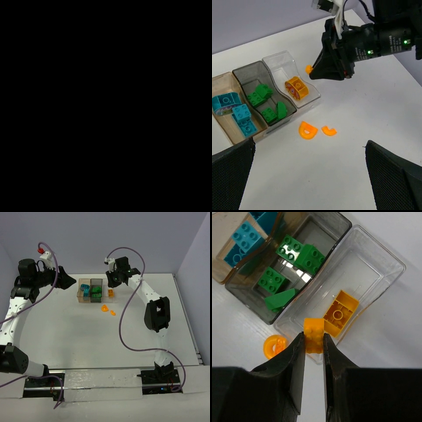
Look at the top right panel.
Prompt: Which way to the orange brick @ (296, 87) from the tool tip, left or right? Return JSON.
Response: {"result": "left"}

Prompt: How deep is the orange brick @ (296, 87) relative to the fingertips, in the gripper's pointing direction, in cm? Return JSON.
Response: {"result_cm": 31.4}

